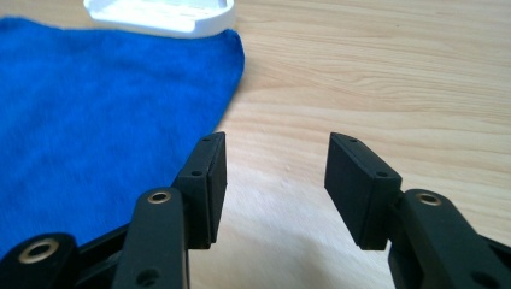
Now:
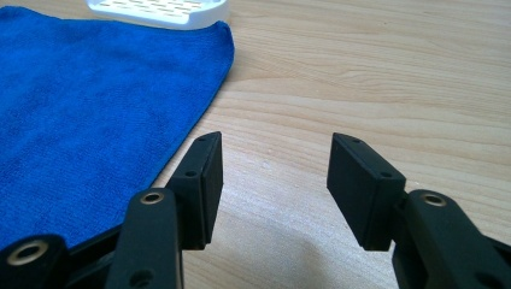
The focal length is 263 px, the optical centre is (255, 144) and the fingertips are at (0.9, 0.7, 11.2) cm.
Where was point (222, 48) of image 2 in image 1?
[231, 56]
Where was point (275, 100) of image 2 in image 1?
[289, 111]
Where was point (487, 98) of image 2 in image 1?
out of view
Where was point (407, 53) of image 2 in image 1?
[424, 57]
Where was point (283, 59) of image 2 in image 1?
[295, 67]
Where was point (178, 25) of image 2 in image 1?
[184, 33]
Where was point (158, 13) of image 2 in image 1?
[162, 21]
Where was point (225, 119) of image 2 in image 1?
[239, 133]
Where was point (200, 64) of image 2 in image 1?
[209, 74]
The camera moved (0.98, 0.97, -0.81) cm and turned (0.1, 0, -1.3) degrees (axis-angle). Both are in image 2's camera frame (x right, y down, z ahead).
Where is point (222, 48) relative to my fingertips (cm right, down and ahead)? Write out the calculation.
In image 1: (231, 56)
Lens distortion: small
Corrected for the turn = (231, 56) rotated by (-0.1, 0, 1.3) degrees = (233, 56)
Disparity in x = 233 − 222 = 11 px
Pixels from centre = 233 − 255 = -22 px
Depth = (focal length × move right − pixels from centre × move ahead) ÷ disparity = (263 × 0.98 − (-22) × (-0.81)) ÷ 11 = (257.74 − 17.82) ÷ 11 = 239.92 ÷ 11 = 21.8 cm
Right of the camera = (x − centre x) × depth ÷ focal length = (222 − 255) × 21.8 ÷ 263 = -2.7 cm
Down from the camera = (y − centre y) × depth ÷ focal length = (48 − 144) × 21.8 ÷ 263 = -8.0 cm
From the fingertips = (right, down, depth) − fingertips = (-2.7, -8.0, 21.8) − (0.9, 0.7, 11.2) = (-3.6, -8.7, 10.6) cm
Is that point where the fingertips would close? no
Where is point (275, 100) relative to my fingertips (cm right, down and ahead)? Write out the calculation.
In image 1: (289, 111)
Lens distortion: small
Corrected for the turn = (289, 111) rotated by (-0.1, 0, 1.3) degrees = (290, 112)
Disparity in x = 290 − 275 = 15 px
Pixels from centre = 290 − 255 = 35 px
Depth = (focal length × move right − pixels from centre × move ahead) ÷ disparity = (263 × 0.98 − 35 × (-0.81)) ÷ 15 = (257.74 − (-28.35)) ÷ 15 = 286.09 ÷ 15 = 19.1 cm
Right of the camera = (x − centre x) × depth ÷ focal length = (275 − 255) × 19.1 ÷ 263 = 1.5 cm
Down from the camera = (y − centre y) × depth ÷ focal length = (100 − 144) × 19.1 ÷ 263 = -3.2 cm
From the fingertips = (right, down, depth) − fingertips = (1.5, -3.2, 19.1) − (0.9, 0.7, 11.2) = (0.6, -3.9, 7.9) cm
Is that point where the fingertips would close? no
